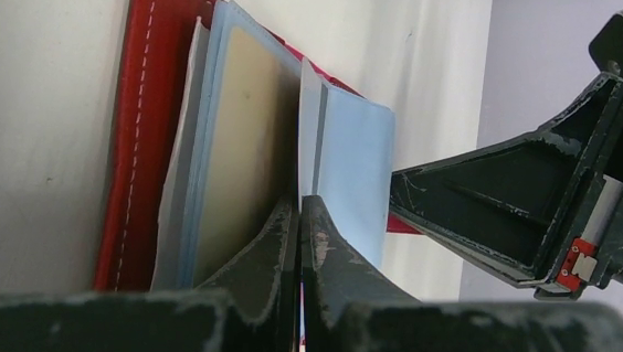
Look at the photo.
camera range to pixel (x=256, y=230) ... 14 cm
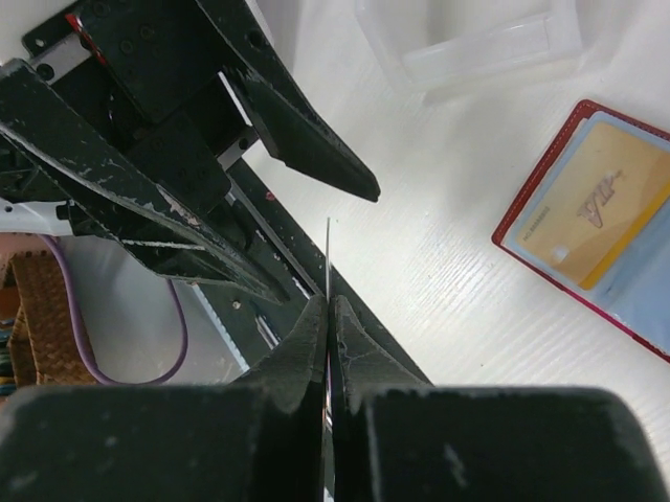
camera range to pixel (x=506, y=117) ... 30 cm
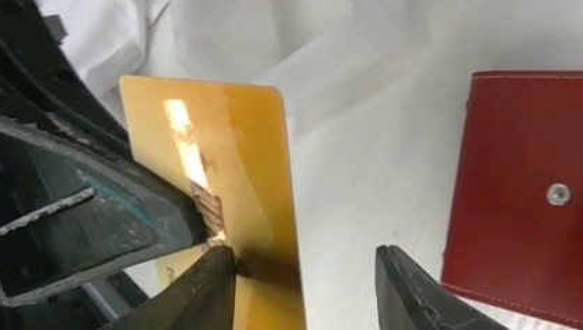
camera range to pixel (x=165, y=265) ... 17 cm
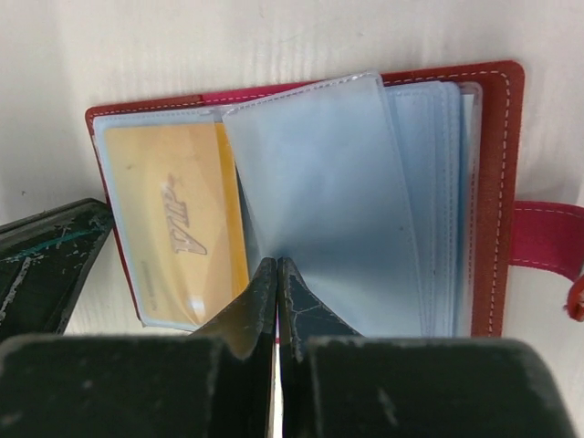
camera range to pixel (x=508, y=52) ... 11 cm
